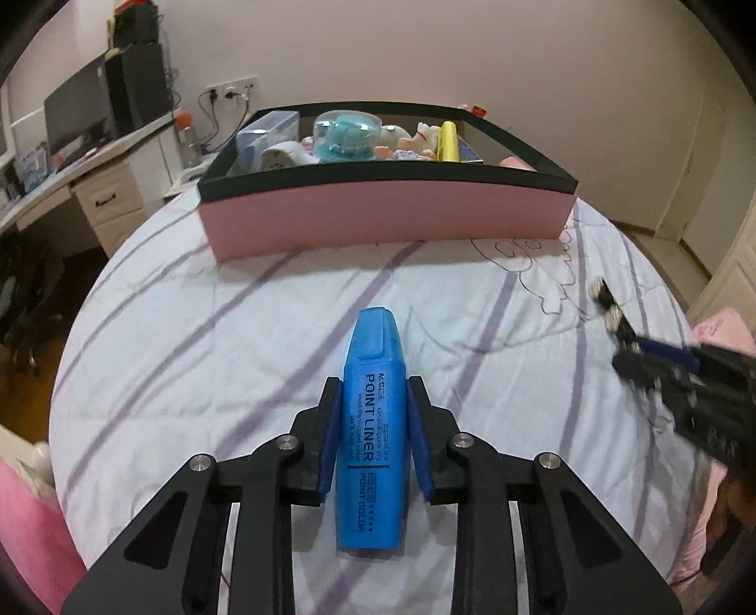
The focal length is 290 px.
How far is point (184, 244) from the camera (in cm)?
18.4
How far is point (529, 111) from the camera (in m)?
1.10
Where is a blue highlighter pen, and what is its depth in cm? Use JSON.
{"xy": [373, 410], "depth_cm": 9.8}
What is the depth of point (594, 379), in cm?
12.3
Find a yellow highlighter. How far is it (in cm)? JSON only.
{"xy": [447, 152], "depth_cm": 19.9}
